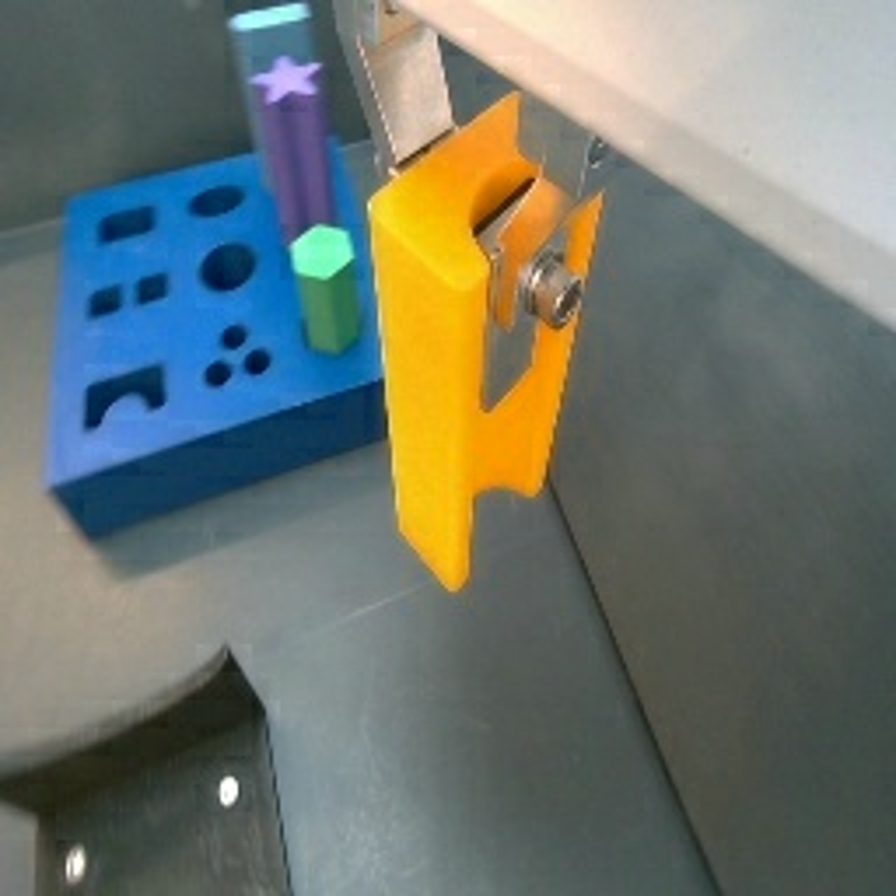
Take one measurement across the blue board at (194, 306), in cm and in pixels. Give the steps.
True size ≈ 22.9 cm
Edges: (164, 178), (236, 484)
Size in the image = √((236 − 164)² + (484 − 178)²) = 314 px
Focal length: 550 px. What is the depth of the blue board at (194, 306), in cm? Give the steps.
Distance = focal length × true size ÷ size in the image = 550 × 22.9 ÷ 314 = 40.1 cm
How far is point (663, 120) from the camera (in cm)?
6.9
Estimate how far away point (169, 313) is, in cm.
39.1
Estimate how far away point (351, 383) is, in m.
0.363
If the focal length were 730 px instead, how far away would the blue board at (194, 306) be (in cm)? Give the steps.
Distance = focal length × true size ÷ size in the image = 730 × 22.9 ÷ 314 = 53.2 cm
